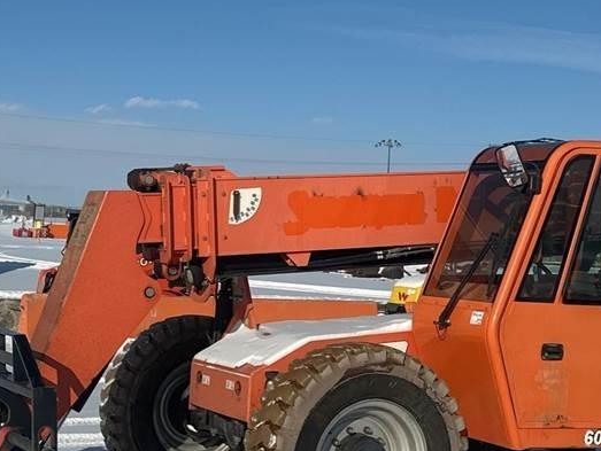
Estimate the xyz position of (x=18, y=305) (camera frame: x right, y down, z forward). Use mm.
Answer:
(-1641, 469, 6406)

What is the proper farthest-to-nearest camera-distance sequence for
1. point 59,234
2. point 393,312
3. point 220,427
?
point 59,234 > point 393,312 > point 220,427

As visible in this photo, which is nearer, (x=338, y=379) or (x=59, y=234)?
(x=338, y=379)

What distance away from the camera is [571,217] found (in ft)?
19.4

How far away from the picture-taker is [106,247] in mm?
5983

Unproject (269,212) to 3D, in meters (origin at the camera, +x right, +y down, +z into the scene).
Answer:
(-0.17, -0.07, 6.14)

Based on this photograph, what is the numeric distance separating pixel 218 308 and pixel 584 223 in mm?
2432

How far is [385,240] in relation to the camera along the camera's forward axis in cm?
642

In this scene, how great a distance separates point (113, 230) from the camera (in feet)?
19.6

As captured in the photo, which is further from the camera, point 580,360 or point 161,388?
point 161,388

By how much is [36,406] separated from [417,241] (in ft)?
8.10

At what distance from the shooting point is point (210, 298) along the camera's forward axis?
6.93 meters

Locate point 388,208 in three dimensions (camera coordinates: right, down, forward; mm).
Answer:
(511, -98, 6449)

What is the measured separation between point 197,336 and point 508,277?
7.46 feet

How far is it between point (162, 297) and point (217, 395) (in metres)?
0.67

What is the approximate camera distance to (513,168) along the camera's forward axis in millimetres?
5872

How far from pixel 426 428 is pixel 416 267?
6.58ft

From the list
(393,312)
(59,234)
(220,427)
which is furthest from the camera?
(59,234)

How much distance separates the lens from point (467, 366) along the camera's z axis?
592cm

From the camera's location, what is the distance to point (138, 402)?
23.0 ft

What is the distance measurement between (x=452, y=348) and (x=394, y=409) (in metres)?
0.65

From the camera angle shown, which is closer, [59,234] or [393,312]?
[393,312]

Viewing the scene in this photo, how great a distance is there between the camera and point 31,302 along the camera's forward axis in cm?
611
